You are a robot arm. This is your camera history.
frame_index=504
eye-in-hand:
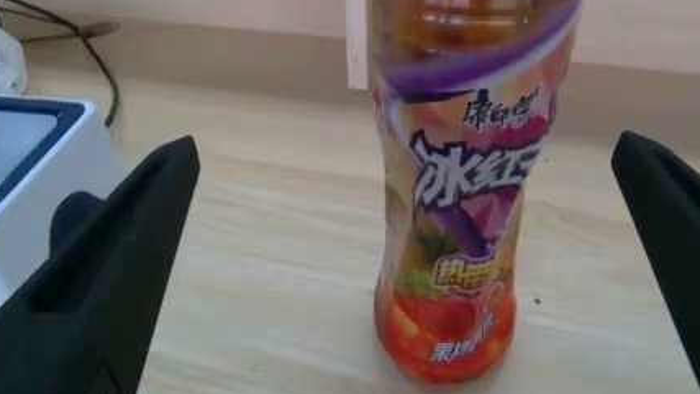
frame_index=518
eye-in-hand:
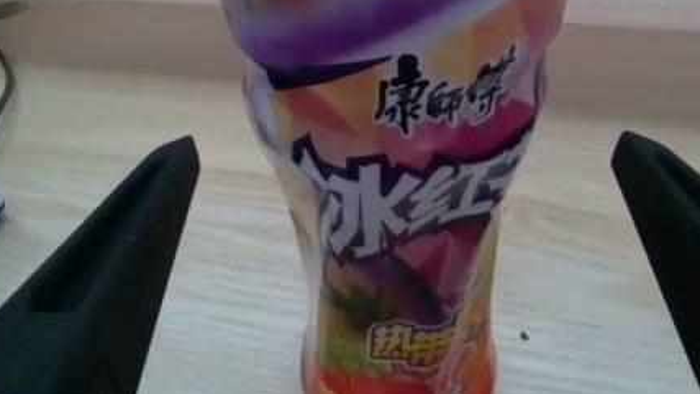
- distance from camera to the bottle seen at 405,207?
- 3.7in
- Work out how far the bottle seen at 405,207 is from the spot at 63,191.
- 10.0in
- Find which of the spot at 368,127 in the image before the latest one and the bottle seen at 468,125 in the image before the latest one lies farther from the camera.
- The spot at 368,127 in the image before the latest one
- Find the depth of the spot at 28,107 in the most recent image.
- 14.4in
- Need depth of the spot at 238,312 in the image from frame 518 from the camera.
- 8.4in
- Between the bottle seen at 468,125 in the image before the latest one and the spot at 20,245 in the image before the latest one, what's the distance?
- 9.0in
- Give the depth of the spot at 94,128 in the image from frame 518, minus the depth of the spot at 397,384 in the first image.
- 4.0in
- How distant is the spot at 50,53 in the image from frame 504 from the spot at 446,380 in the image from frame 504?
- 20.7in
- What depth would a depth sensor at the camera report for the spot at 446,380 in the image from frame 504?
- 8.8in
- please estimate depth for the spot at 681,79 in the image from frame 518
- 12.2in
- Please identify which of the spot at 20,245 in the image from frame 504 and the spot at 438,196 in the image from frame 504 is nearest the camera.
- The spot at 438,196 in the image from frame 504
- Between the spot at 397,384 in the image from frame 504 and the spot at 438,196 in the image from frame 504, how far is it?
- 4.0in
